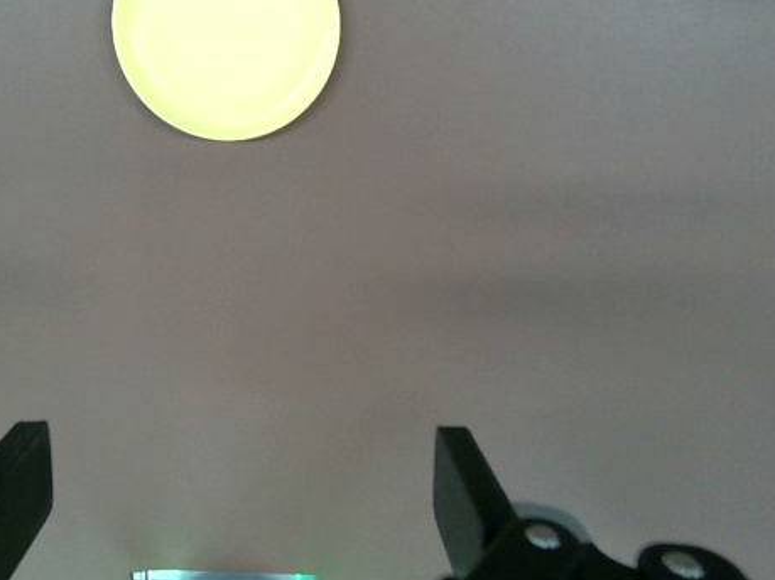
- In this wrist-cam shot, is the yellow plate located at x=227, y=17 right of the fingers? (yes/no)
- no
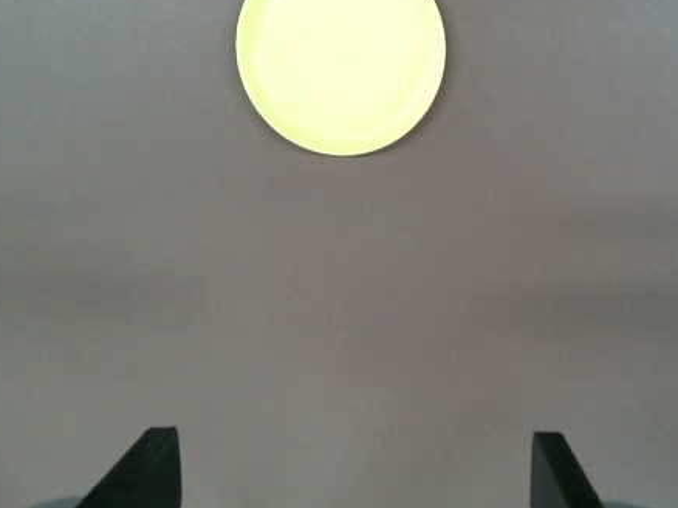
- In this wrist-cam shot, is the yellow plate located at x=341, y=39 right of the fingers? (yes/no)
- no
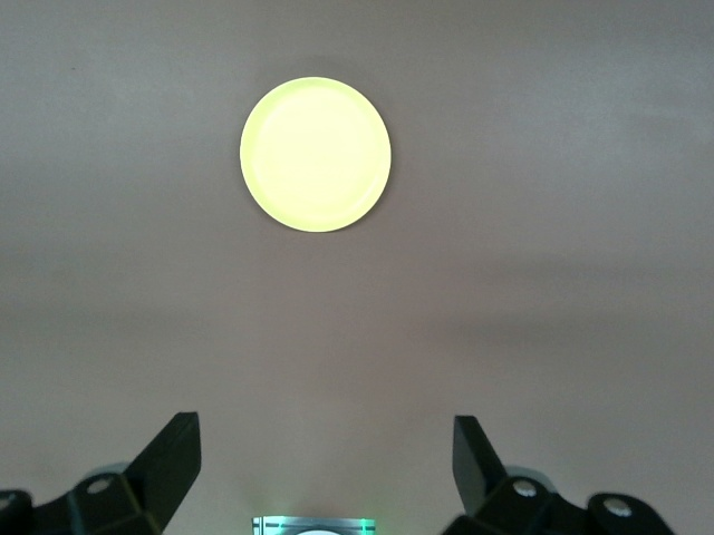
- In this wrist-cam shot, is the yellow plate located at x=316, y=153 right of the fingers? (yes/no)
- no
